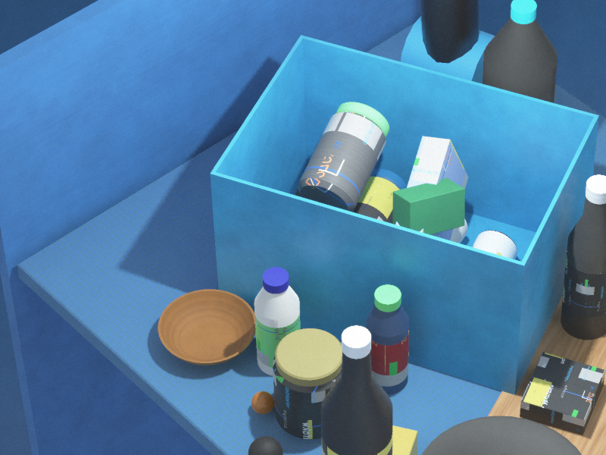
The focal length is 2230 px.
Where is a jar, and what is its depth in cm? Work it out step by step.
Location: (304, 379)
Endpoints: (307, 328), (307, 438)
Apparent size = 438 − 328 = 110 px
Real size ≈ 12.8 cm
Depth = focal length × real size ÷ apparent size = 2230 × 12.8 ÷ 110 = 259.5 cm
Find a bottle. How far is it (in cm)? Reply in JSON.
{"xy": [587, 268], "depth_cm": 256.5}
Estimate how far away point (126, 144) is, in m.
2.794
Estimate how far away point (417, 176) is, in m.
2.610
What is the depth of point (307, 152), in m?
2.845
